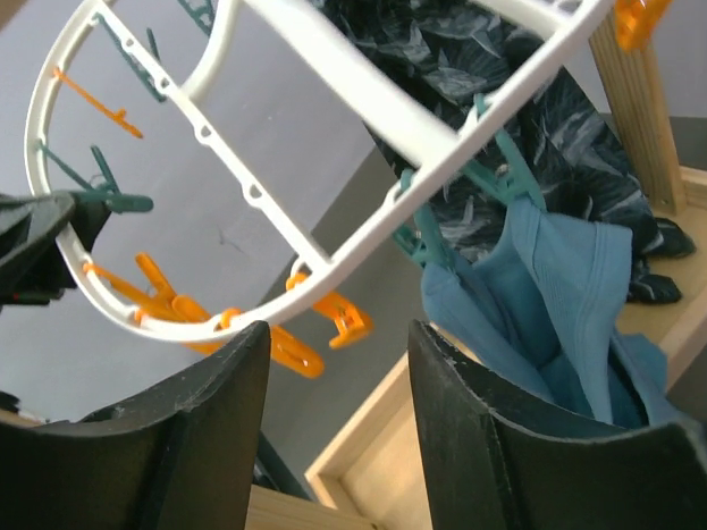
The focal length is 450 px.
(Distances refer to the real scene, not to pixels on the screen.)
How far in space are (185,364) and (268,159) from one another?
474mm

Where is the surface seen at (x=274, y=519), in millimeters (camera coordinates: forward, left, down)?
(368, 67, 214)

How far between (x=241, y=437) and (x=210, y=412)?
0.028 m

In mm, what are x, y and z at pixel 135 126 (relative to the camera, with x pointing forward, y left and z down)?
(761, 376, -239)

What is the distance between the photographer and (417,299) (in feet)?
2.230

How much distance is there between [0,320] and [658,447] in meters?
0.938

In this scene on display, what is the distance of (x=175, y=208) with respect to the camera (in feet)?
2.764

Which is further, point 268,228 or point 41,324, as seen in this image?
point 268,228

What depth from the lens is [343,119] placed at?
979 mm

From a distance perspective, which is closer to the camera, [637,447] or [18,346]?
[637,447]

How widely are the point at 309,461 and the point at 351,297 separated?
26.8cm

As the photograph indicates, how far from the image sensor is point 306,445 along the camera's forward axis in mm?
662

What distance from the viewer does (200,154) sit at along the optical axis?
32.93 inches

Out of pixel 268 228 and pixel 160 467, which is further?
pixel 268 228

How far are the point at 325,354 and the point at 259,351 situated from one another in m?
0.619

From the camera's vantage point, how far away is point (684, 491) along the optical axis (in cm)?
3.5

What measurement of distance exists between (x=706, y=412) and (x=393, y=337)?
37.4 cm

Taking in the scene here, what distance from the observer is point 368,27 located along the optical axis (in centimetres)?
33.1

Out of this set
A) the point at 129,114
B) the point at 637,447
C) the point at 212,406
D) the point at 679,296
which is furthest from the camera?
the point at 129,114

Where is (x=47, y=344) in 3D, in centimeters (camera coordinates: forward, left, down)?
(78.9, 55.4, 14.4)

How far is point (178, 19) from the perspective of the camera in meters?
0.745

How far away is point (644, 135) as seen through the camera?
42.9 centimetres

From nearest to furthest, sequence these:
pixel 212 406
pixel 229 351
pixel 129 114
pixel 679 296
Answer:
pixel 212 406 → pixel 229 351 → pixel 679 296 → pixel 129 114
